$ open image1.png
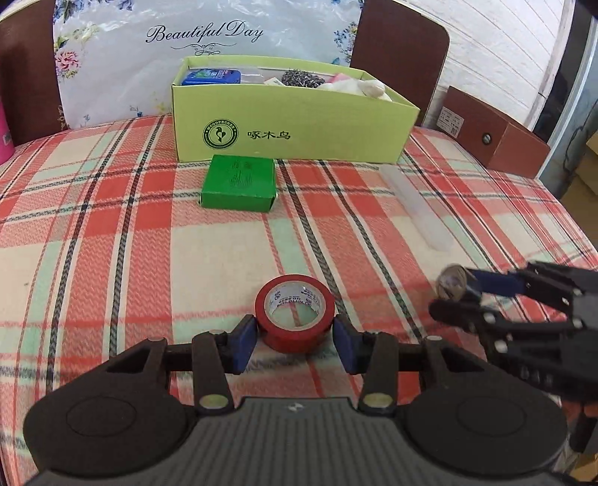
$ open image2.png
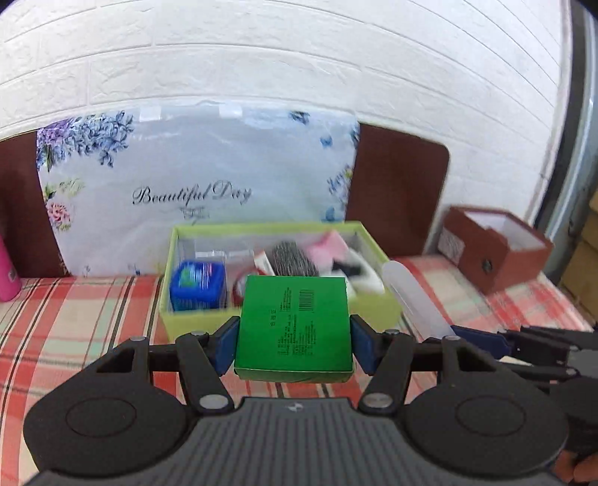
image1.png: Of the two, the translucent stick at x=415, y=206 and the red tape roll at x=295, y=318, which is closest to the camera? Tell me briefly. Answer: Looks like the red tape roll.
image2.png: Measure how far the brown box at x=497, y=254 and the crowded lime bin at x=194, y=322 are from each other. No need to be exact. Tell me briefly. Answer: approx 50cm
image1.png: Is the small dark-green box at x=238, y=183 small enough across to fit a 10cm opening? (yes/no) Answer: yes
